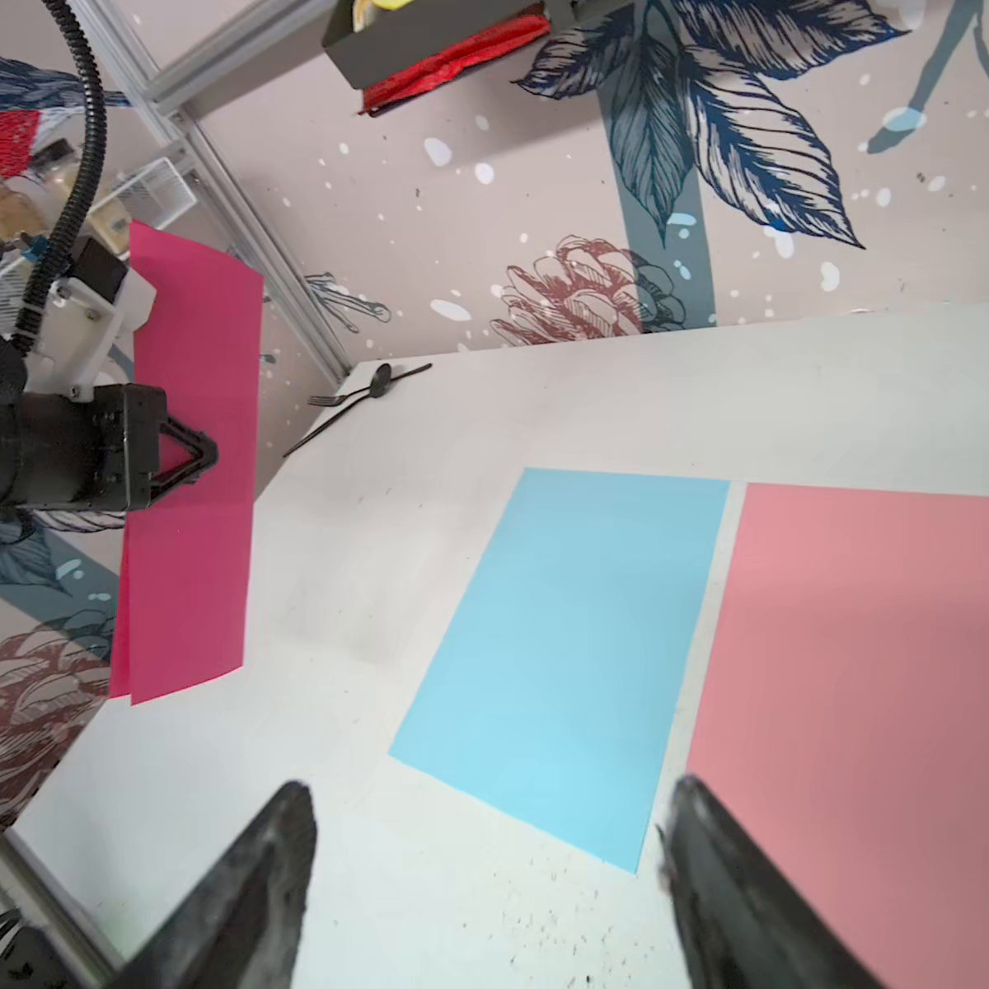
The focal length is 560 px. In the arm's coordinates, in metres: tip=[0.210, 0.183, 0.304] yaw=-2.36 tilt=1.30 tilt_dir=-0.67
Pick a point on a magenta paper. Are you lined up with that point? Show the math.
Magenta paper: at (194, 578)
Where the gripper would land, going straight down: below the picture
Offset right in the picture ~ -0.267 m
Offset up in the picture ~ 0.201 m
Picture right, in the arm's axes = (cos(yaw), sin(yaw)) = (cos(-2.36), sin(-2.36)) = (-0.710, -0.704)
Picture up, in the arm's axes = (-sin(yaw), cos(yaw)) = (0.704, -0.710)
Move = offset right * picture right + offset up * picture up = -0.267 * (-0.710, -0.704) + 0.201 * (0.704, -0.710) = (0.331, 0.045) m
New position = tip + move = (0.210, 0.183) + (0.331, 0.045) = (0.541, 0.228) m
Length of the move = sqrt(0.331**2 + 0.045**2) = 0.334 m
Lined up (within 0.02 m)? 0.334 >= 0.02, so no
